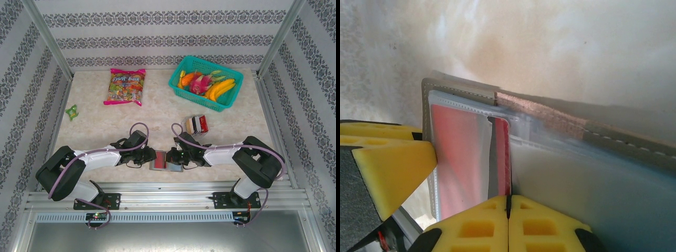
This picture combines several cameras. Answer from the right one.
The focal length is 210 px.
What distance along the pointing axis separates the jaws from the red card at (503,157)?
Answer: 0.006 m
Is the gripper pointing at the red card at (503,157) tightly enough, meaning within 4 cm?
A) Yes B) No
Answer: A
